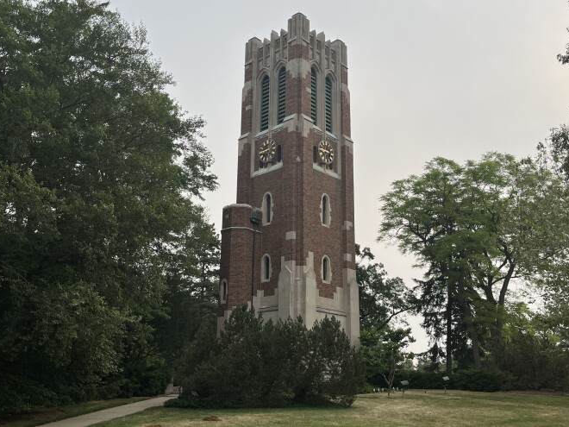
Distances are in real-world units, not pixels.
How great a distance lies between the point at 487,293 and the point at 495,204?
631 centimetres

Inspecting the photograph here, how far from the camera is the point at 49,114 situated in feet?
63.3

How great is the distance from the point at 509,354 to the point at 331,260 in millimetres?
10557

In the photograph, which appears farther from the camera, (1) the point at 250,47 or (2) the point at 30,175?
(1) the point at 250,47

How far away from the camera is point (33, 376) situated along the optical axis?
19.4m

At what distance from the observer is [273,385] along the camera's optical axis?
2116cm

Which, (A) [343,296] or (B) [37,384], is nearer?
(B) [37,384]

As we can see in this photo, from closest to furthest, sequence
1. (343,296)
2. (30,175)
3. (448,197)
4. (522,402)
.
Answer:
(30,175) < (522,402) < (343,296) < (448,197)

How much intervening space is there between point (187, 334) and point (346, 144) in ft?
49.1

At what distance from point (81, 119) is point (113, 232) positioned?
5.30 m

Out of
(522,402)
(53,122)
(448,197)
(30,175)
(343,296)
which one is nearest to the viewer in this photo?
(30,175)

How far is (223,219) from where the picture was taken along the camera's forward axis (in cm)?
3454

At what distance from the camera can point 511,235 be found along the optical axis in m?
28.7

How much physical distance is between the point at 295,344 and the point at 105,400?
29.2 feet

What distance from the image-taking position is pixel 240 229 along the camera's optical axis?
33744 millimetres

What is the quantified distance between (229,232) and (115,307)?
1510 cm

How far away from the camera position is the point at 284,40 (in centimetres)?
3872

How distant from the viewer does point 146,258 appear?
64.1 ft

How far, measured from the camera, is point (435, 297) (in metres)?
44.0

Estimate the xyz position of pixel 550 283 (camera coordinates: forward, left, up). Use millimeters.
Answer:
(18639, -8118, -2131)

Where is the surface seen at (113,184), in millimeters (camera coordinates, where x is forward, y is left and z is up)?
(19994, 5561, 953)

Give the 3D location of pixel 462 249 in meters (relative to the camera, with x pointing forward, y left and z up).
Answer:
(38.05, -11.08, -2.25)

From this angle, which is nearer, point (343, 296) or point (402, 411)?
point (402, 411)
